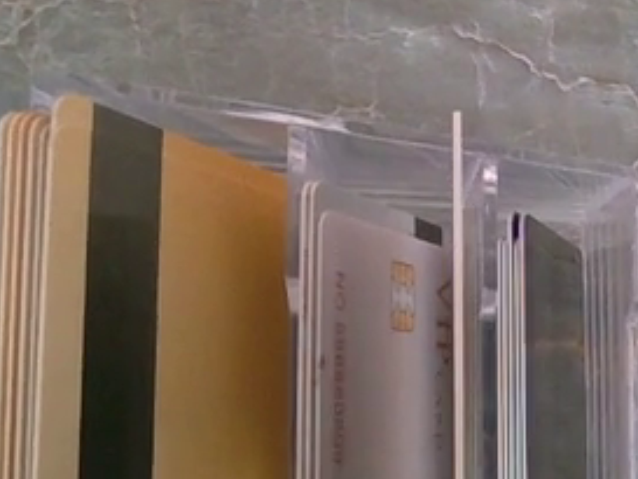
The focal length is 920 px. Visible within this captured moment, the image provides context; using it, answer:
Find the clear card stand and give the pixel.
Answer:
(611,372)

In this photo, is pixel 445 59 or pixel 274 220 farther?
pixel 445 59

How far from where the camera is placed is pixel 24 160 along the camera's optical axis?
0.11 m

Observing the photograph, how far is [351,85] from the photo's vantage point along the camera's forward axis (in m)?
0.20

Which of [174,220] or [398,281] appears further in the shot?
[398,281]

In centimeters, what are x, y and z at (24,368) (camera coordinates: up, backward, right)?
(-1.4, -10.4, -3.2)

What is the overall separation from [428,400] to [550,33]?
0.10 metres

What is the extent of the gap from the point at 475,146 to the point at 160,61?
0.224 feet

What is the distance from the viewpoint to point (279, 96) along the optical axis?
0.628 feet

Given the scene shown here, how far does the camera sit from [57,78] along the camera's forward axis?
0.593 feet

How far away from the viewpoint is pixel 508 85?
0.21 metres

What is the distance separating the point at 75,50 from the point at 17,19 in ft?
0.04

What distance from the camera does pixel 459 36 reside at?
20.4 cm

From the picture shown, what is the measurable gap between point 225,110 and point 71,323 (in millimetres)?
88

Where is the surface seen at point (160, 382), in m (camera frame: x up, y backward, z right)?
(-0.018, -0.117, -0.019)

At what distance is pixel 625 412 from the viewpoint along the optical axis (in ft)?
0.66

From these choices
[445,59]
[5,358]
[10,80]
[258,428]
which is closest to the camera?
[5,358]

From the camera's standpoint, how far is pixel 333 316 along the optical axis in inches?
5.13
